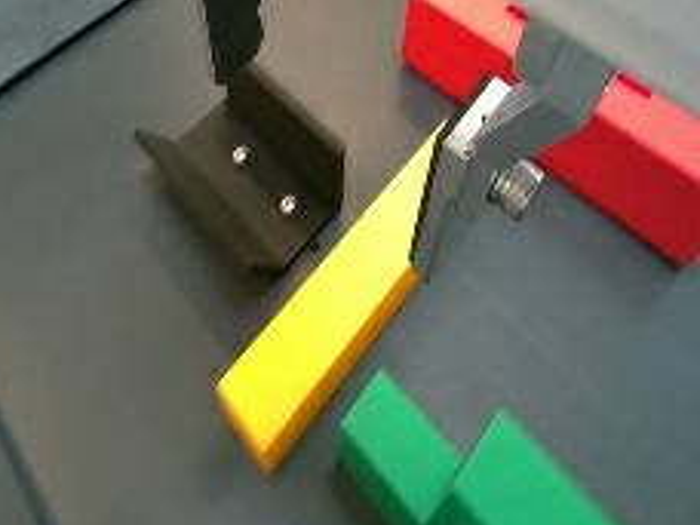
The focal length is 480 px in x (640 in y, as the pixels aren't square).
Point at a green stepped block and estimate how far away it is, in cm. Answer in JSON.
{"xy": [391, 449], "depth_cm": 22.5}
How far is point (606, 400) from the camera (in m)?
0.276
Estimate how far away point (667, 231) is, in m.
0.302
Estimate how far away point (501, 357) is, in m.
0.290
